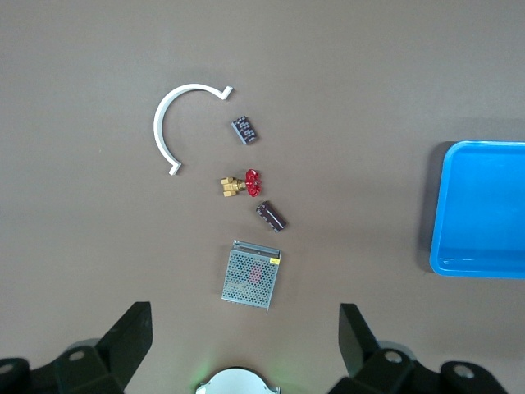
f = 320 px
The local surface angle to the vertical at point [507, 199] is 89°.
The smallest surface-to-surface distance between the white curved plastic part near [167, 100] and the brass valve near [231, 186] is 79 mm.
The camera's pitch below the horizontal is 78°.
